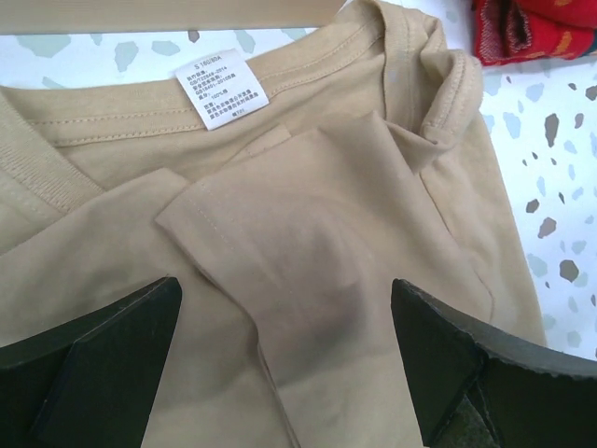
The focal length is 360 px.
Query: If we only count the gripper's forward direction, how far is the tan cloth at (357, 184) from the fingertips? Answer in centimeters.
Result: 5.6 cm along the approach axis.
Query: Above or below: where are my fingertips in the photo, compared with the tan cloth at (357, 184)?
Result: In the photo, the fingertips are below the tan cloth at (357, 184).
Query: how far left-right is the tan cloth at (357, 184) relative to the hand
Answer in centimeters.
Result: 3.5 cm to the right, approximately.
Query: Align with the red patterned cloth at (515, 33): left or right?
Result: Pretty sure it's right.
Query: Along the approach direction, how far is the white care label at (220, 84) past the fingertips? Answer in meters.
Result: The white care label at (220, 84) is 0.076 m ahead.
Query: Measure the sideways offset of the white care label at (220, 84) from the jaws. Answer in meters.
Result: Roughly 0.029 m to the left.
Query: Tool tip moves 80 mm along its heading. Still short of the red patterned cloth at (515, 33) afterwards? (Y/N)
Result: Y.
